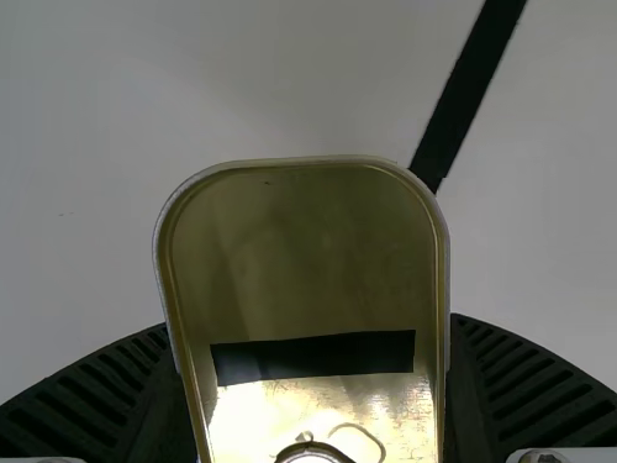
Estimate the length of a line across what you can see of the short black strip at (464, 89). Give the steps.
Real size ≈ 1.8 cm
Endpoints: (447, 81), (481, 97)
Size in pixels = √((481 - 447)² + (97 - 81)²) = 38 px
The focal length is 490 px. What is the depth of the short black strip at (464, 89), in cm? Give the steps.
Distance from the camera = focal length · real size / size in pixels = 490 · 1.8 / 38 = 23.2 cm
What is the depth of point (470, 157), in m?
0.24
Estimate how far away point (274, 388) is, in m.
0.10
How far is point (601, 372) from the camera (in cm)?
26.7
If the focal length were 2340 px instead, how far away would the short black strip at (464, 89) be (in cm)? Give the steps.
Distance from the camera = focal length · real size / size in pixels = 2340 · 1.8 / 38 = 110.8 cm
